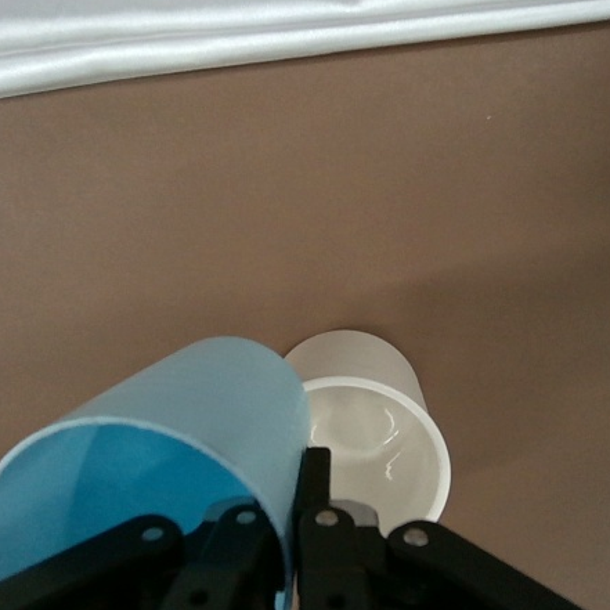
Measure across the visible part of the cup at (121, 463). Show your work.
Real span ≈ 6.7 cm
Edges: (8, 453), (296, 480)
Span in pixels = √((296 - 8)² + (480 - 453)²) = 289 px
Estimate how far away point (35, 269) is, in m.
0.307
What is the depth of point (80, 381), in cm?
32.1
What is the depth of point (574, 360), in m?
0.303
